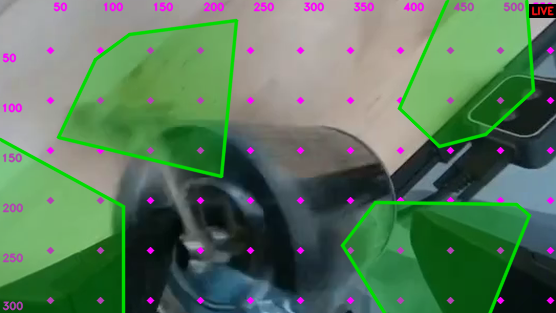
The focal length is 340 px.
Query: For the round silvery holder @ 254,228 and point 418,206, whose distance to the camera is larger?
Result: Point 418,206.
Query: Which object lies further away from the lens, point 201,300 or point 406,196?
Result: Point 406,196.
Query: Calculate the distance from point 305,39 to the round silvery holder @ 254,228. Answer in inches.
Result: 4.5 inches.
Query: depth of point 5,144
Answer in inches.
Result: 5.7 inches.
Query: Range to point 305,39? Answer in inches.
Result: 7.1 inches.
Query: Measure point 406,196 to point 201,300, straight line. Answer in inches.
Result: 6.8 inches.
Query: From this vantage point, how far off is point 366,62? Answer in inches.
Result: 7.8 inches.
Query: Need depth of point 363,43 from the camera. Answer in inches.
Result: 7.6 inches.
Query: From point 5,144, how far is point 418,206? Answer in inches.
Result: 9.1 inches.
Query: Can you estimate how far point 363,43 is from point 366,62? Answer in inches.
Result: 0.4 inches.
